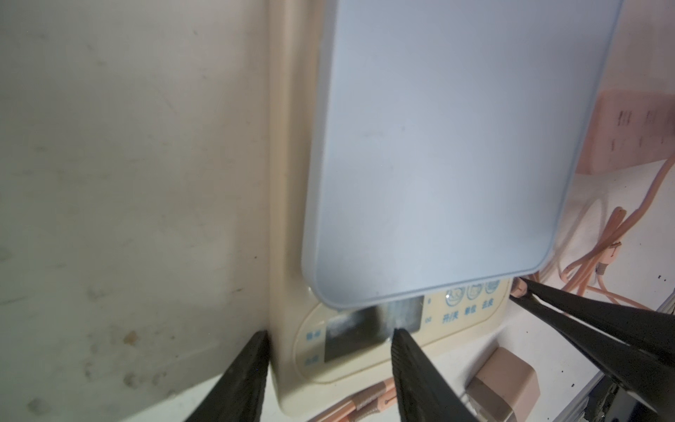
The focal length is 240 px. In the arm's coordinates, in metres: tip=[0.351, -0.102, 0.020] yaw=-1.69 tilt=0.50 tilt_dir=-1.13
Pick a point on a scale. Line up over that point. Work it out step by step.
Scale: at (331, 346)
Spot straight below the gripper: (333, 341)
Offset right in the image ≈ -0.003 m
Offset up in the image ≈ 0.004 m
Image right, in the arm's axes = (cos(yaw), sin(yaw)) = (cos(-1.69), sin(-1.69)) = (-0.119, -0.993)
Image up, in the arm's axes = (-sin(yaw), cos(yaw)) = (0.993, -0.119)
Move = offset right × image right + offset up × image up = -0.003 × (-0.119, -0.993) + 0.004 × (0.993, -0.119) = (0.004, 0.003) m
New position = tip + move = (0.351, -0.102) + (0.004, 0.003) = (0.355, -0.099) m
Length of the move = √(0.004² + 0.003²) = 0.005 m
Lined up already (within 0.02 m)? 0.005 < 0.02, so yes
